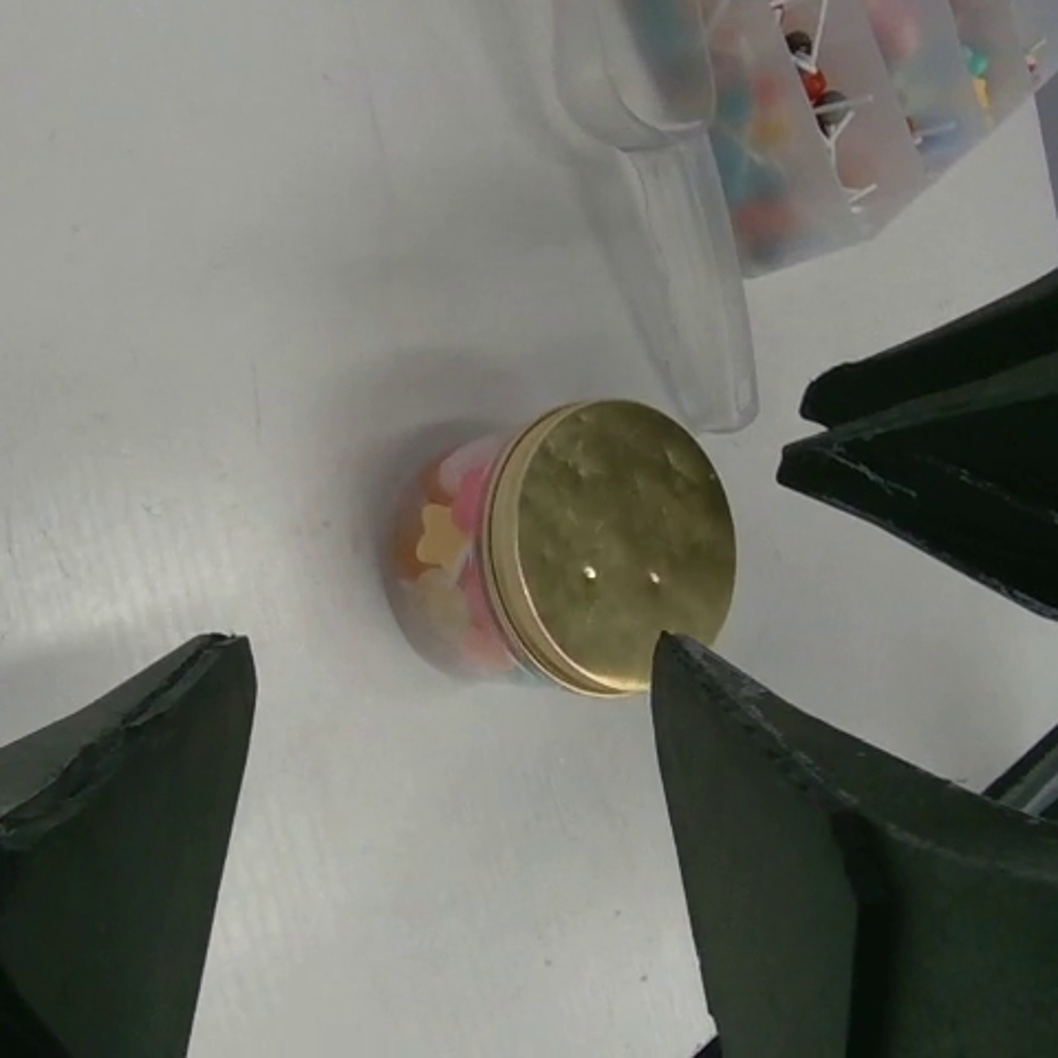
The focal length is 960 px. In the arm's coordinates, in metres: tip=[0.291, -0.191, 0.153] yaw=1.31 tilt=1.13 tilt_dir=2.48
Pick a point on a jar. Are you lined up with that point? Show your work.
Jar: pixel (565, 538)
Going straight down, the gripper lands at: (133, 650)
Gap right in the picture ≈ 0.087 m
Gap up in the picture ≈ 0.030 m
Picture right, in the arm's axes = (cos(yaw), sin(yaw)) = (cos(1.31), sin(1.31)) = (0.258, 0.966)
Picture up, in the arm's axes = (-sin(yaw), cos(yaw)) = (-0.966, 0.258)
Move = gap right · picture right + gap up · picture up = 0.087 · (0.258, 0.966) + 0.030 · (-0.966, 0.258) = (-0.007, 0.092) m
New position = tip + move = (0.291, -0.191) + (-0.007, 0.092) = (0.284, -0.099) m
Length of the move = √((-0.007)² + 0.092²) = 0.092 m
Lined up (within 0.02 m)? 0.092 ≥ 0.02, so no
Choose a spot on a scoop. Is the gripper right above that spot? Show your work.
Scoop: pixel (635, 93)
Going straight down, the gripper lands at: (133, 650)
Gap right in the picture ≈ 0.186 m
Gap up in the picture ≈ 0.221 m
Picture right, in the arm's axes = (cos(yaw), sin(yaw)) = (cos(1.31), sin(1.31)) = (0.258, 0.966)
Picture up, in the arm's axes = (-sin(yaw), cos(yaw)) = (-0.966, 0.258)
Move = gap right · picture right + gap up · picture up = 0.186 · (0.258, 0.966) + 0.221 · (-0.966, 0.258) = (-0.165, 0.237) m
New position = tip + move = (0.291, -0.191) + (-0.165, 0.237) = (0.126, 0.046) m
Length of the move = √((-0.165)² + 0.237²) = 0.289 m
Lined up (within 0.02 m)? 0.289 ≥ 0.02, so no
